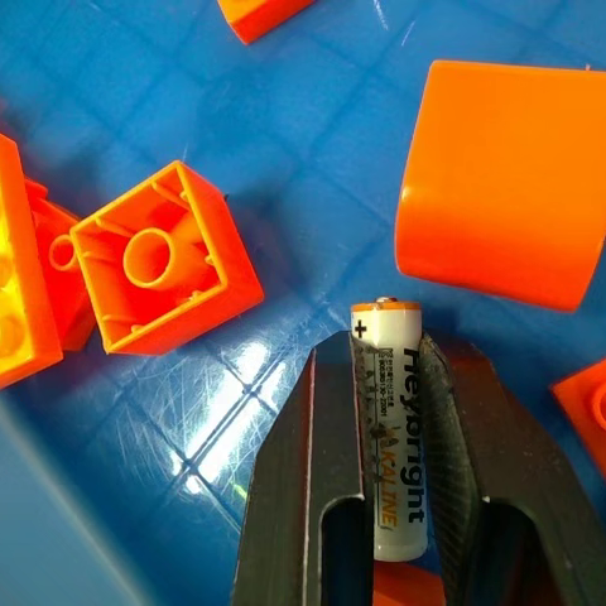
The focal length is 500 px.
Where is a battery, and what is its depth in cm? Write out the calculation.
Pixel: (392, 431)
Endpoints: (385, 298), (393, 562)
Size in pixels = √((393 − 385)² + (562 − 298)²) = 264 px
Actual size ≈ 4.7 cm
Distance = focal length × actual size / size in pixels = 500 × 4.7 / 264 = 8.9 cm
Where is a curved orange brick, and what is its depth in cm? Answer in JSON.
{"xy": [515, 183], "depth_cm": 8.0}
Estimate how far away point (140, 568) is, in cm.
11.2
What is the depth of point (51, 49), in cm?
15.4
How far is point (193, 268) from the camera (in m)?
0.11
